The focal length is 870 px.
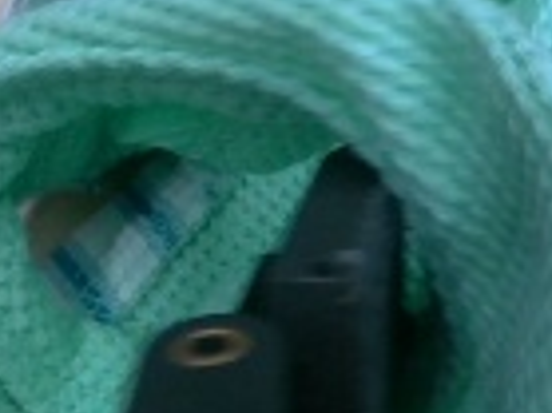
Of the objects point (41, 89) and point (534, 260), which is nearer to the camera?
point (534, 260)

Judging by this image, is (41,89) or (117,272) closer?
(41,89)

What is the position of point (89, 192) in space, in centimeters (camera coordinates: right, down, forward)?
(-2.3, -0.2, 11.8)

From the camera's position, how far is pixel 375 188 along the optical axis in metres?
0.087

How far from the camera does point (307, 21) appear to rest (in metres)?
0.085

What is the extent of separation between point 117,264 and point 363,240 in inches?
1.84

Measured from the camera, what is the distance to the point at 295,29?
86mm

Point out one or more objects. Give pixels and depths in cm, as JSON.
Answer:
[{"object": "garment", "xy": [506, 49], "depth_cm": 7.7}]

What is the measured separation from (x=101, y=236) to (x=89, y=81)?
28 mm

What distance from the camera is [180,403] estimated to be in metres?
0.066

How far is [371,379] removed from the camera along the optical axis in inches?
2.88

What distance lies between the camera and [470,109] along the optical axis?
8.0 cm

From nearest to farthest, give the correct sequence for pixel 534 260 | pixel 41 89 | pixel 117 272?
pixel 534 260
pixel 41 89
pixel 117 272

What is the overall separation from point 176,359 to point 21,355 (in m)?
0.040

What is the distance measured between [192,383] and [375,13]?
0.038 m

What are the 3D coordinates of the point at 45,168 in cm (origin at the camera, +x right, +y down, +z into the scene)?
(-2.5, -0.5, 10.7)

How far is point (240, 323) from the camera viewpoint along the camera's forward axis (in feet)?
0.242

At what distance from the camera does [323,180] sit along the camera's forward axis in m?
0.091
